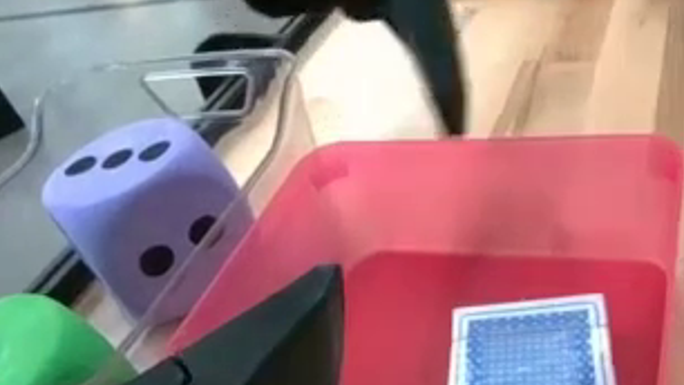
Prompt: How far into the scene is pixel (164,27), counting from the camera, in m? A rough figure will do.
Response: 3.51 meters

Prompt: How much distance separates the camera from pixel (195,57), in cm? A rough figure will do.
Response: 42 centimeters

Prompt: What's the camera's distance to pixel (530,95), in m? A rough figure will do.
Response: 0.48 meters

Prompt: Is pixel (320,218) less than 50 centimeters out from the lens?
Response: yes

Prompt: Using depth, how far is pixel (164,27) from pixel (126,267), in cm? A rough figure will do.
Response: 330 centimeters

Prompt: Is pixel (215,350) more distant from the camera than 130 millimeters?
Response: no

